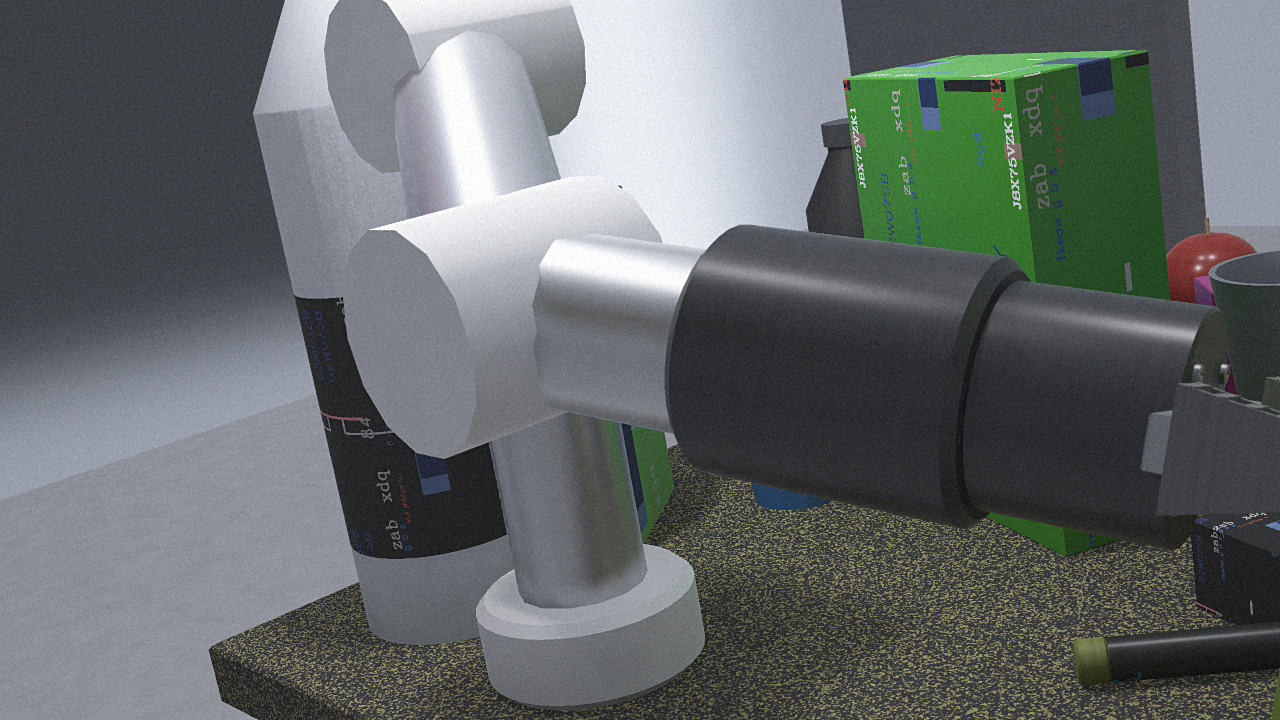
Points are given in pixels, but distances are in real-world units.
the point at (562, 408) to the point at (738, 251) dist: 7.3 cm
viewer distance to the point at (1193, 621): 56.3 cm
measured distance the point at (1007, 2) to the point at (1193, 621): 273.5 cm
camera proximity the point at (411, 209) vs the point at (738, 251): the point at (738, 251)
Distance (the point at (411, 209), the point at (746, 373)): 15.2 cm
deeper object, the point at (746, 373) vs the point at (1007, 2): the point at (1007, 2)
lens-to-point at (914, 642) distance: 58.5 cm
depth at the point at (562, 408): 42.8 cm
